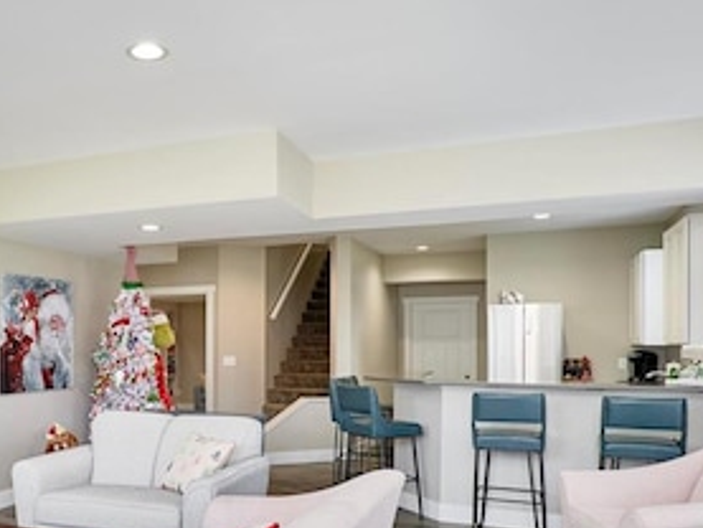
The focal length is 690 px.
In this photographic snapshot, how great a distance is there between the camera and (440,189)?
15.6 feet

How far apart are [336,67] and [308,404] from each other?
547 cm

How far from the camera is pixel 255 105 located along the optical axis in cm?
374

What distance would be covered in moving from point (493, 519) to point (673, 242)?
2355 millimetres

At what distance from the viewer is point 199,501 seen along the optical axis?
10.8ft

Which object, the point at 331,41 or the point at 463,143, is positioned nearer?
the point at 331,41

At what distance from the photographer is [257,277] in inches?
342

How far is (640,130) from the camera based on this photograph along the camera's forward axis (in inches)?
181

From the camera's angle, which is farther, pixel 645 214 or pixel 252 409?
pixel 252 409

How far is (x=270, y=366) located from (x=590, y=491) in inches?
217

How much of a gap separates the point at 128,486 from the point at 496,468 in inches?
112

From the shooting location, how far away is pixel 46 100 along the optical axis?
339cm

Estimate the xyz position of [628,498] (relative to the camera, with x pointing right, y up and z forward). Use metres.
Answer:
(1.40, -1.26, 3.98)

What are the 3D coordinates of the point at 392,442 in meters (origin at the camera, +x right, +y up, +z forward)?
(0.32, -1.64, 6.39)

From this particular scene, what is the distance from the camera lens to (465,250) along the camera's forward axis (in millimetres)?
9363

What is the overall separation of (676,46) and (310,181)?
2128mm

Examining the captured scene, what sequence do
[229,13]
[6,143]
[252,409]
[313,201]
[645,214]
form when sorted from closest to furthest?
[229,13] → [6,143] → [313,201] → [645,214] → [252,409]

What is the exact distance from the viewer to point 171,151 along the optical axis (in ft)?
14.0

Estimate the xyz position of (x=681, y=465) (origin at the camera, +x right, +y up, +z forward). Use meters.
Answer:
(1.66, -1.09, 4.06)

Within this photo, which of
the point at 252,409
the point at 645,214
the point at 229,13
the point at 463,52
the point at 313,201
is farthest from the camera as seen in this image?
the point at 252,409

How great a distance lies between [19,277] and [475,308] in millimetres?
6404

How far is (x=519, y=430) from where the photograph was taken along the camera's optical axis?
548 centimetres

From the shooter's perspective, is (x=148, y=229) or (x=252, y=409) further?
(x=252, y=409)
